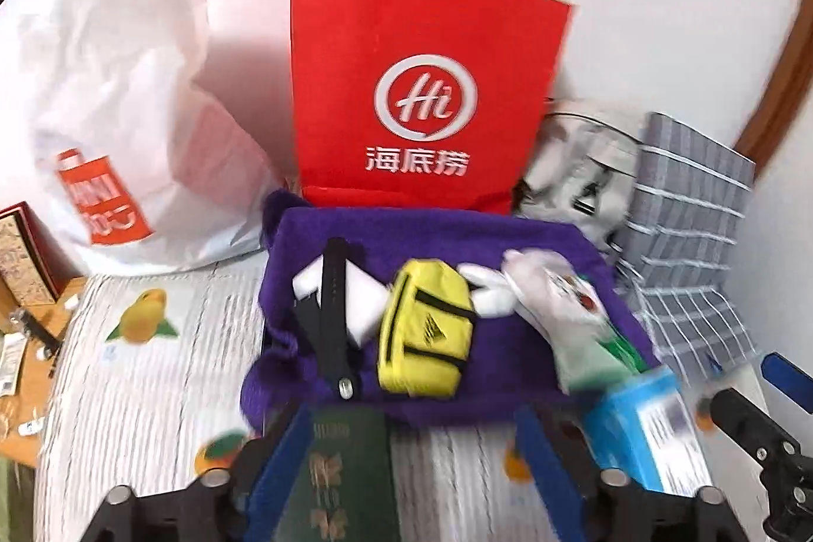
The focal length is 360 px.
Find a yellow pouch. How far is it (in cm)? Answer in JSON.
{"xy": [424, 335], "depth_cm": 28.7}
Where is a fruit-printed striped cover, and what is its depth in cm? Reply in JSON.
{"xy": [144, 403], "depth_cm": 24.2}
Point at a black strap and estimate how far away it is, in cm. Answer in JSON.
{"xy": [332, 309], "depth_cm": 28.7}
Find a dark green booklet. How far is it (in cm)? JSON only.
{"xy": [341, 503], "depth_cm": 18.1}
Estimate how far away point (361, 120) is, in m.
0.28
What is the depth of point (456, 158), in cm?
32.2
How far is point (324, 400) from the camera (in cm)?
26.9
